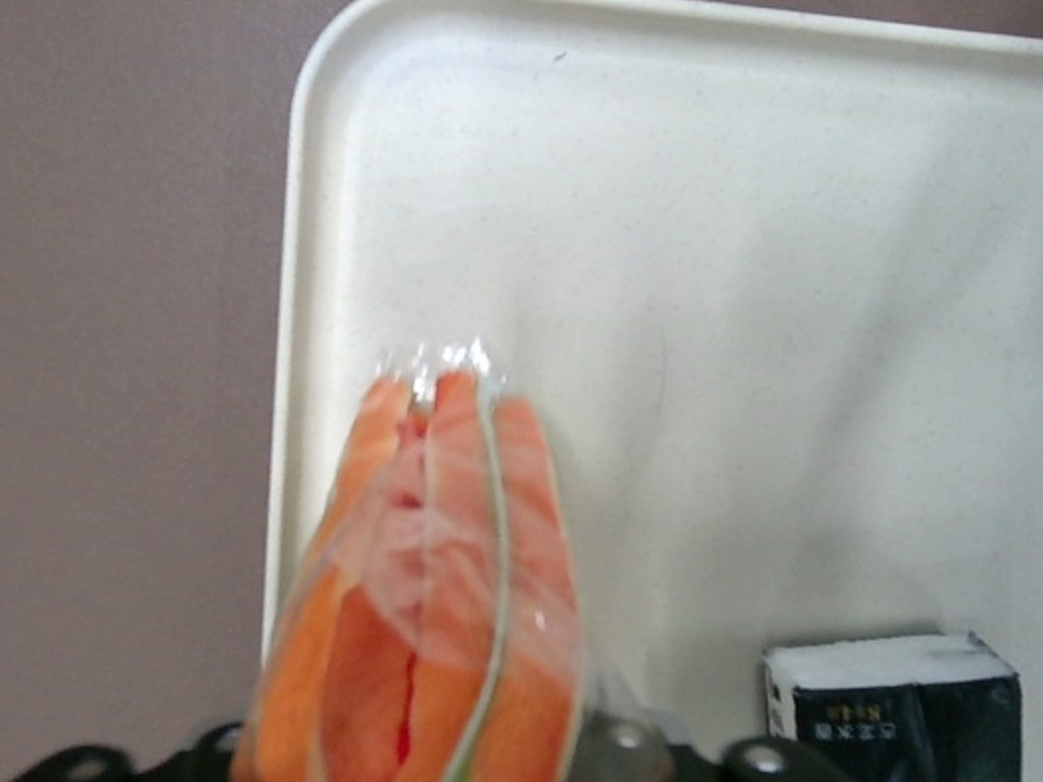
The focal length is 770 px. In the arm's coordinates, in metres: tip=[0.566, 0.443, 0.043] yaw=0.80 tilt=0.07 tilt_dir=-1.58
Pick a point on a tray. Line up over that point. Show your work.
Tray: at (336, 58)
Where the gripper would land: (476, 572)
Offset right in the image ≈ -0.029 m
Offset up in the image ≈ 0.127 m
Image right, in the arm's axes = (cos(yaw), sin(yaw)) = (cos(0.80), sin(0.80)) = (0.697, 0.717)
Image up, in the arm's axes = (-sin(yaw), cos(yaw)) = (-0.717, 0.697)
Move = offset right × image right + offset up × image up = -0.029 × (0.697, 0.717) + 0.127 × (-0.717, 0.697) = (-0.111, 0.068) m
Goal = tip + move = (0.566, 0.443) + (-0.111, 0.068) = (0.455, 0.511) m
Distance to move = √((-0.111)² + 0.068²) = 0.130 m
Lined up already (within 0.02 m)? 0.130 ≥ 0.02, so no
